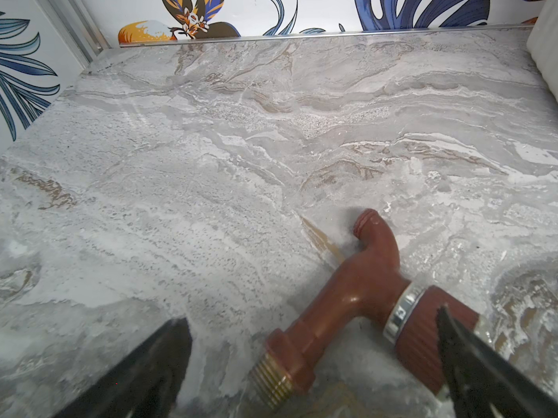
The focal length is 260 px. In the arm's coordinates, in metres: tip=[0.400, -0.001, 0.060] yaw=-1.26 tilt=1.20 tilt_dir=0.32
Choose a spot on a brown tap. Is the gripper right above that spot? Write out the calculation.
Brown tap: at (367, 290)
Going straight down, the gripper lands at: (315, 356)
Gap right in the image ≈ 0.027 m
Gap up in the image ≈ 0.026 m
Image right, in the arm's axes = (cos(yaw), sin(yaw)) = (cos(-1.26), sin(-1.26)) = (0.306, -0.952)
Image up, in the arm's axes = (-sin(yaw), cos(yaw)) = (0.952, 0.306)
Move = gap right * image right + gap up * image up = 0.027 * (0.306, -0.952) + 0.026 * (0.952, 0.306) = (0.033, -0.018) m
Goal = tip + move = (0.400, -0.001) + (0.033, -0.018) = (0.433, -0.019) m
Distance to move = sqrt(0.033^2 + (-0.018)^2) = 0.038 m
Lined up (within 0.02 m)? 0.038 >= 0.02, so no
